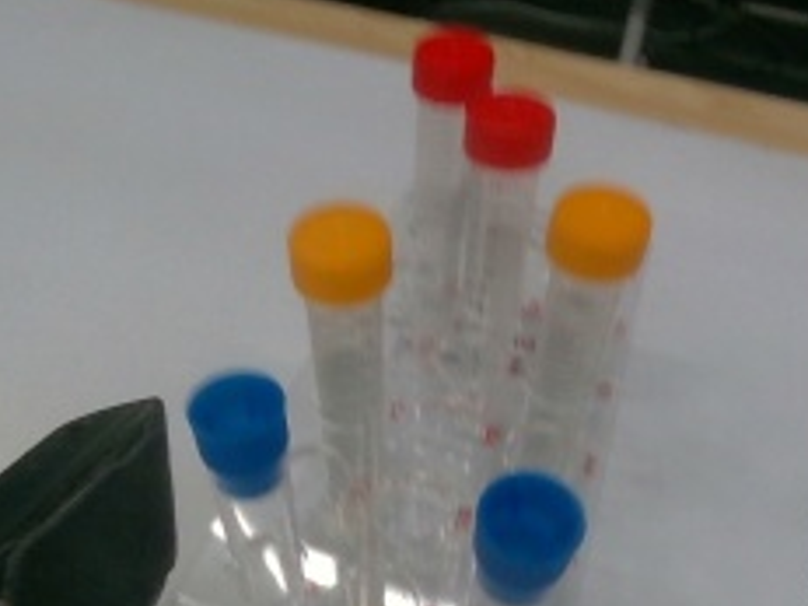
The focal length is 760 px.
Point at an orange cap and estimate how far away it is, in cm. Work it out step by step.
Position in the image: (341, 246)
Edges: (339, 204), (339, 303)
Span in pixels = 303 - 204 = 99 px
Real span ≈ 2.0 cm
Distance = focal length × real span / span in pixels = 760 × 2.0 / 99 = 15.4 cm
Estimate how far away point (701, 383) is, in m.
0.293
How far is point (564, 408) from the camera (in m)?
0.191
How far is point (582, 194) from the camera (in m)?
0.161
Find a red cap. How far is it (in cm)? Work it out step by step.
Position in the image: (452, 54)
Edges: (414, 66), (491, 66)
Span in pixels = 491 - 414 = 77 px
Real span ≈ 1.9 cm
Distance = focal length × real span / span in pixels = 760 × 1.9 / 77 = 18.8 cm
